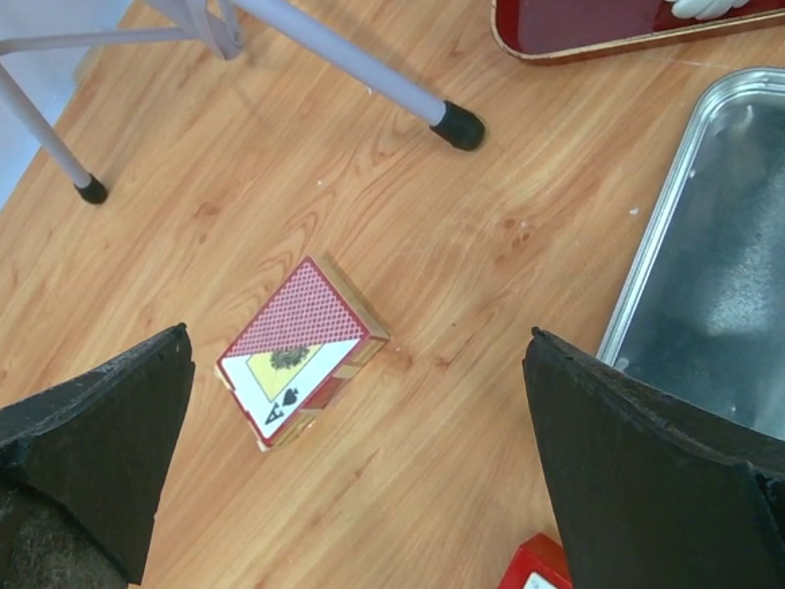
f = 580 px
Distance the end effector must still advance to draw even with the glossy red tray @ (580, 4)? roughly 21.0 centimeters
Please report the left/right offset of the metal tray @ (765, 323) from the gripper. right: 16.0 centimeters
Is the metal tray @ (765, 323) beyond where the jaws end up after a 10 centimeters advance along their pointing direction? no
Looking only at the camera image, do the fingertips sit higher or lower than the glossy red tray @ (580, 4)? lower
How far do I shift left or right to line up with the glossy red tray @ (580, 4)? right: 11.1 centimeters
